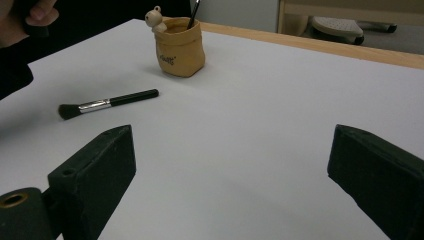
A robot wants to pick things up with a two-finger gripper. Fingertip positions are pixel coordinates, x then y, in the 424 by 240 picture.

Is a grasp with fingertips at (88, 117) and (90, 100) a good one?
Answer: Yes

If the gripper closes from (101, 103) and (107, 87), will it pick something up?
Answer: No

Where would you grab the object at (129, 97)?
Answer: [[109, 113], [114, 95]]

